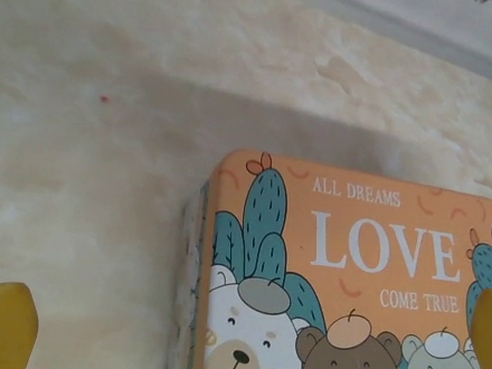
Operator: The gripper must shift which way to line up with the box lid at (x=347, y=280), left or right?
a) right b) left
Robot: a
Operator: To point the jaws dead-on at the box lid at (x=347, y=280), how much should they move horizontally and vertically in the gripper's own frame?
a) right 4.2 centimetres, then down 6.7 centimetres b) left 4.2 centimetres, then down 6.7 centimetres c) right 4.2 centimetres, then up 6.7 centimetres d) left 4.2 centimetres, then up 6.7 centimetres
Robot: a
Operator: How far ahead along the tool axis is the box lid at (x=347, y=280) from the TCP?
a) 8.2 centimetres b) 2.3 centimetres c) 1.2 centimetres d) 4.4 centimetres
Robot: a
